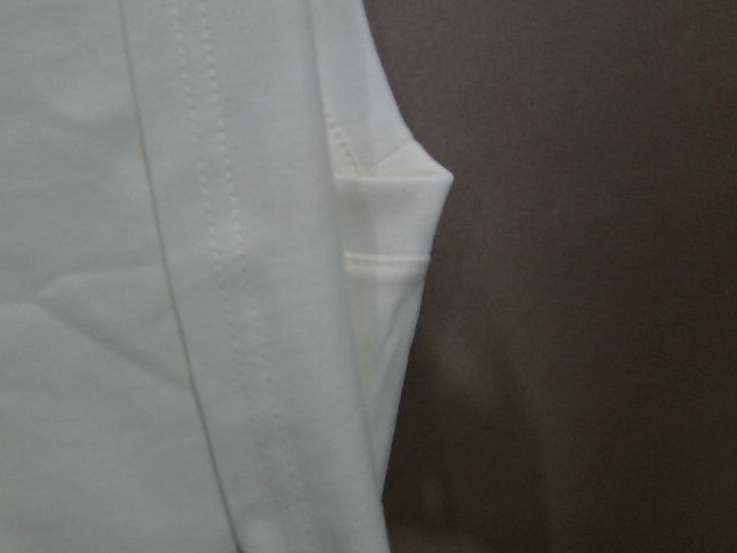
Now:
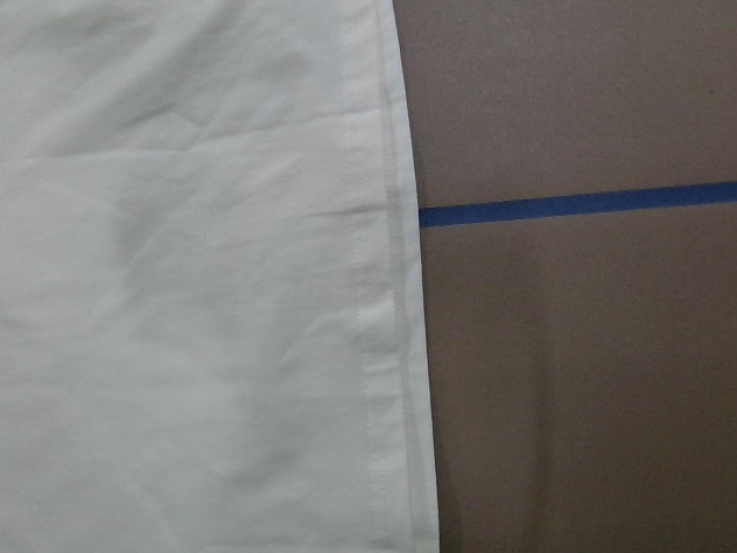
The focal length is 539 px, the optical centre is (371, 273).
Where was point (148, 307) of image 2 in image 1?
out of view
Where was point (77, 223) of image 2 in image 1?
out of view
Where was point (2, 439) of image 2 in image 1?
out of view
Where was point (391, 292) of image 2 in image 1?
out of view
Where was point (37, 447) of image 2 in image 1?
out of view
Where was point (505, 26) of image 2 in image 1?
out of view
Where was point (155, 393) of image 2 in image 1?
out of view
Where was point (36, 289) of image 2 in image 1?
out of view
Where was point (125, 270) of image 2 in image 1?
out of view
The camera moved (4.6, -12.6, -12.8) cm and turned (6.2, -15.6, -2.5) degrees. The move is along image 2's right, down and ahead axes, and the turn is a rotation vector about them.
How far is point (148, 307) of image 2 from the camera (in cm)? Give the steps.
In image 1: out of view, so can't triangulate
Depth: about 28.0 cm
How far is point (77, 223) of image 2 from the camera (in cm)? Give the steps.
In image 1: out of view, so can't triangulate
Depth: about 28.8 cm
